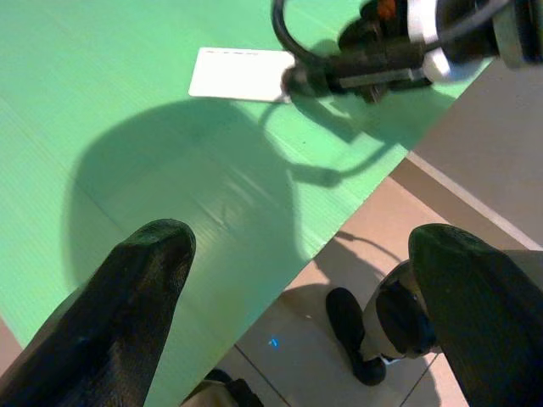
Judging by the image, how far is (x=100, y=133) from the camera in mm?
266

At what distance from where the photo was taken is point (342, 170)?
252 mm

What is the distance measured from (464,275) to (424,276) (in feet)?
0.069

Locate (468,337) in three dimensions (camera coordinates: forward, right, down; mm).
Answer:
(74, 42, 29)

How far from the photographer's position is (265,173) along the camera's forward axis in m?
0.253

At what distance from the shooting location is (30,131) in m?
0.266

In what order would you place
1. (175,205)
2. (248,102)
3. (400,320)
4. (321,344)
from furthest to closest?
1. (321,344)
2. (400,320)
3. (248,102)
4. (175,205)

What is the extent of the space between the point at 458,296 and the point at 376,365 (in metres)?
0.686

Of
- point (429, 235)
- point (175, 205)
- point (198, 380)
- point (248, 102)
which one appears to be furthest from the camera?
point (248, 102)

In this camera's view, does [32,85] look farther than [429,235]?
Yes

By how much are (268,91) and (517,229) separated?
0.665m

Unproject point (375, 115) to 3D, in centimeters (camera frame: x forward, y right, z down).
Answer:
(26.8, 7.8, -6.9)

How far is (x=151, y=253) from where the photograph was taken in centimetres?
7.3

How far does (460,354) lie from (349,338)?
26.29 inches

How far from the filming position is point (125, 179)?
250 mm

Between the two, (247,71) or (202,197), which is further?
(247,71)

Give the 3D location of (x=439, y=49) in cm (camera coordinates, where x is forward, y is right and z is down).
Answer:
(16.0, 7.6, -7.3)

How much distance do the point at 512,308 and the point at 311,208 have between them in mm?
182

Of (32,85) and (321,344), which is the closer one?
(32,85)

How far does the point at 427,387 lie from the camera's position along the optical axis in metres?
0.692

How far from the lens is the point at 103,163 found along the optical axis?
255 mm

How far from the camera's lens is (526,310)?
2.38 inches

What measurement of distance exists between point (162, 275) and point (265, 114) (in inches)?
8.47
